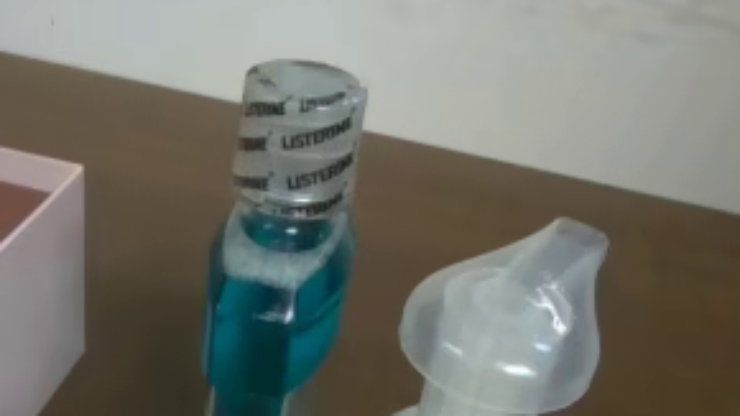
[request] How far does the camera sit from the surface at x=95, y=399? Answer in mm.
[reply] Maybe 341 millimetres.
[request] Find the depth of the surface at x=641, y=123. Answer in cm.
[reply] Roughly 60.9 centimetres.
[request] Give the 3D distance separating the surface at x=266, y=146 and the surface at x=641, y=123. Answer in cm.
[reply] Best guess: 46.5 centimetres.
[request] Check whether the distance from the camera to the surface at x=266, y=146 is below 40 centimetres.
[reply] yes
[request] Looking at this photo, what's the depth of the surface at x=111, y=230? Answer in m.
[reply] Close to 0.457 metres.
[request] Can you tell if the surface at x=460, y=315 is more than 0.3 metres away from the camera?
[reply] no
